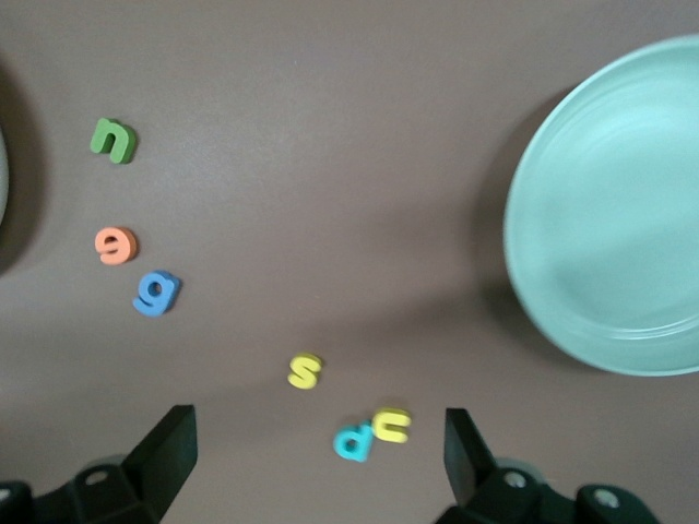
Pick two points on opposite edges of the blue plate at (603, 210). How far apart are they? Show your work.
Real span ≈ 18.2 cm
Opposite edges: (601, 70), (601, 367)
Span in the image = 367 − 70 = 297 px
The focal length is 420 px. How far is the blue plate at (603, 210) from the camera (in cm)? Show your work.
Depth = focal length × real span / span in the image = 420 × 18.2 / 297 = 25.7 cm
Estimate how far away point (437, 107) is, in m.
0.27
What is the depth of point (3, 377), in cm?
32.7
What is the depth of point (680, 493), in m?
0.31
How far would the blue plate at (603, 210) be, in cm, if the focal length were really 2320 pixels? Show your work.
Depth = focal length × real span / span in the image = 2320 × 18.2 / 297 = 142.2 cm
